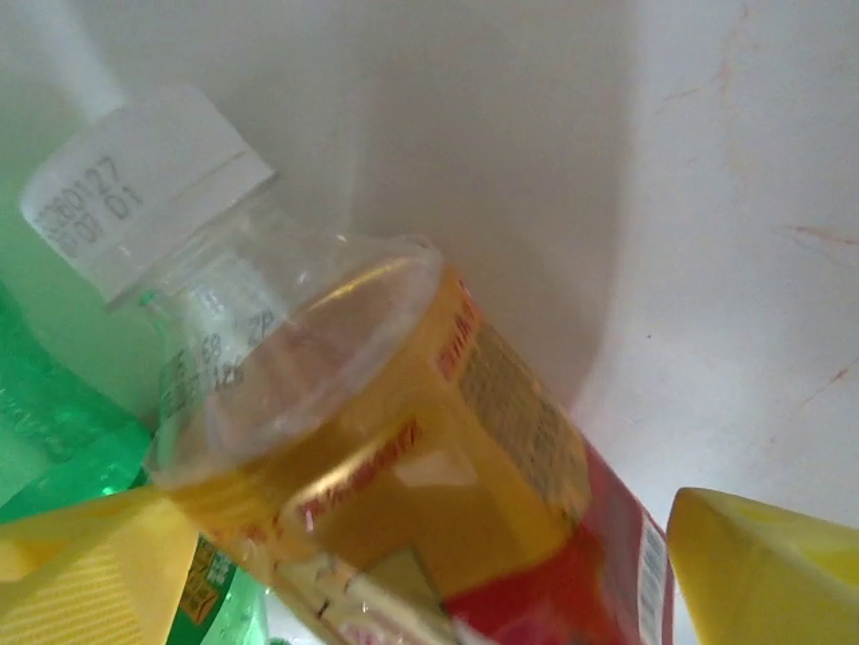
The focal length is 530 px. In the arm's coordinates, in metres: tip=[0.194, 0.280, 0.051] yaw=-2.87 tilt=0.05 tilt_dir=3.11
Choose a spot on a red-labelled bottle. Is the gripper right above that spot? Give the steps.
Red-labelled bottle: at (403, 457)
Where the gripper would land: (434, 511)
Error right in the picture ≈ -0.005 m
Error up in the picture ≈ 0.025 m
Picture right, in the arm's axes = (cos(yaw), sin(yaw)) = (cos(-2.87), sin(-2.87)) = (-0.963, -0.268)
Picture up, in the arm's axes = (-sin(yaw), cos(yaw)) = (0.268, -0.963)
Move = error right * picture right + error up * picture up = -0.005 * (-0.963, -0.268) + 0.025 * (0.268, -0.963) = (0.012, -0.023) m
New position = tip + move = (0.194, 0.280) + (0.012, -0.023) = (0.206, 0.257) m
Distance to move = sqrt(0.012^2 + (-0.023)^2) = 0.026 m
Lined up (within 0.02 m)? 0.026 >= 0.02, so no
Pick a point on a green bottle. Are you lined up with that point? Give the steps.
Green bottle: at (54, 430)
Where the gripper would land: (434, 511)
Error right in the picture ≈ -0.090 m
Error up in the picture ≈ -0.008 m, ignoring height (the point only appears above the landing spot because of the viewpoint)
Picture right, in the arm's axes = (cos(yaw), sin(yaw)) = (cos(-2.87), sin(-2.87)) = (-0.963, -0.268)
Picture up, in the arm's axes = (-sin(yaw), cos(yaw)) = (0.268, -0.963)
Move = error right * picture right + error up * picture up = -0.090 * (-0.963, -0.268) + (-0.008) * (0.268, -0.963) = (0.085, 0.032) m
New position = tip + move = (0.194, 0.280) + (0.085, 0.032) = (0.279, 0.312) m
Distance to move = sqrt(0.085^2 + 0.032^2) = 0.091 m
Lined up (within 0.02 m)? 0.091 >= 0.02, so no
